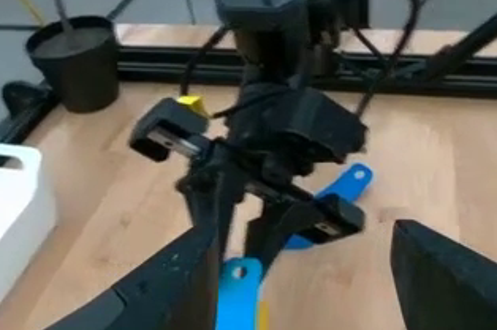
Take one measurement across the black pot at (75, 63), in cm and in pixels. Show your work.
Physical span ≈ 9.9 cm
Edges: (43, 74), (118, 55)
Span in pixels = sqrt((118 - 43)^2 + (74 - 55)^2) = 77 px
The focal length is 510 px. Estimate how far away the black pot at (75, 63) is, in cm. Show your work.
Distance from the camera = focal length * physical span / span in pixels = 510 * 9.9 / 77 = 65.6 cm
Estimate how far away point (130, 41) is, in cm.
84.4
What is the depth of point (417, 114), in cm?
63.7
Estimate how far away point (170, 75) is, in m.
0.742
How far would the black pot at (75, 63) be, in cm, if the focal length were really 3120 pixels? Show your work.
Distance from the camera = focal length * physical span / span in pixels = 3120 * 9.9 / 77 = 401.1 cm
